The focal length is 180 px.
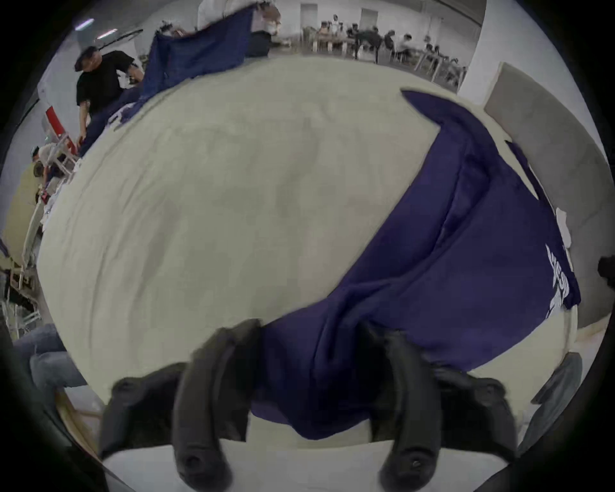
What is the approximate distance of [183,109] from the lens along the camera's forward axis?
227 mm
